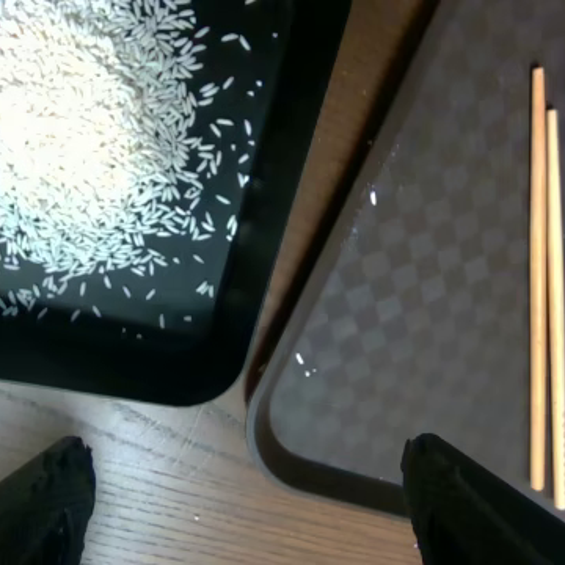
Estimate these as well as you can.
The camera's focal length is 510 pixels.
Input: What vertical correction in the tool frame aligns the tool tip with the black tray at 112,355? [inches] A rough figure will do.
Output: down 2
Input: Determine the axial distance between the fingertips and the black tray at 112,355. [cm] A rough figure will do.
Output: 12
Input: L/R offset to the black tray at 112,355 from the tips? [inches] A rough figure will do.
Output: left 2
